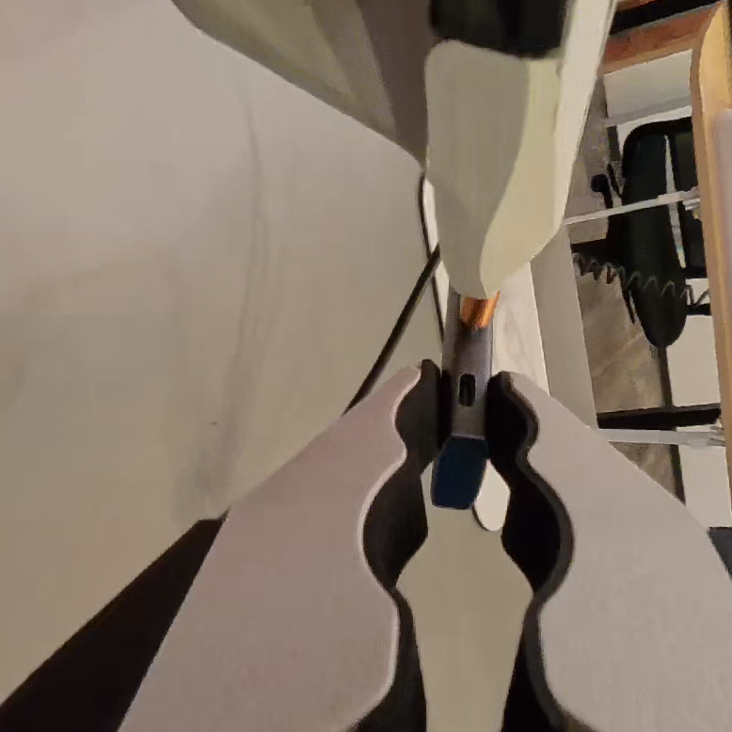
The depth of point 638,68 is 3872 mm.
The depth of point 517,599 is 496 mm.
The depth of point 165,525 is 255 mm.
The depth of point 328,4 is 100 mm.
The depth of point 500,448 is 126 mm.
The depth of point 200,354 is 282 mm.
